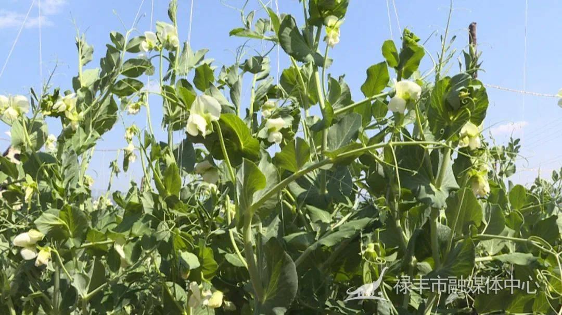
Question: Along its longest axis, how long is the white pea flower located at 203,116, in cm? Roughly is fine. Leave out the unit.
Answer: 3

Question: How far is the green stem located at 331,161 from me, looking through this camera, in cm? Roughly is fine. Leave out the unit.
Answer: 63

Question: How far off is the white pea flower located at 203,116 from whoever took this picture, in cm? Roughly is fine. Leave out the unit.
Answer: 65

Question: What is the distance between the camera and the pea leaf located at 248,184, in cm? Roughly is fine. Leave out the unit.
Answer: 65

